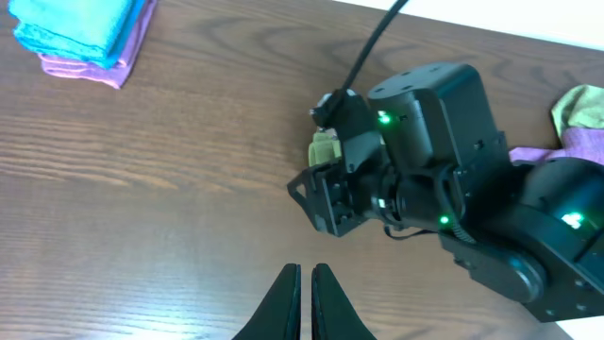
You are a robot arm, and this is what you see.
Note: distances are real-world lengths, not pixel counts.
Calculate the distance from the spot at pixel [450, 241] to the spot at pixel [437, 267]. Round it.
About 32cm, straight-line.
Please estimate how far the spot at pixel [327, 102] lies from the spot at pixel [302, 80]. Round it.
Best guess: 22cm.
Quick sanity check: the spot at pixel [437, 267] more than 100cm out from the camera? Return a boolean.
false
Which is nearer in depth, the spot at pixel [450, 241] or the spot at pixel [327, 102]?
Going with the spot at pixel [450, 241].
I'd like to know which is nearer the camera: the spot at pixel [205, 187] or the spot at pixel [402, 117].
The spot at pixel [402, 117] is nearer the lens.
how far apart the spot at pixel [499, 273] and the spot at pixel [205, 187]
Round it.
~36cm
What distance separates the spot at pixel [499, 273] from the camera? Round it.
It's 17cm away.
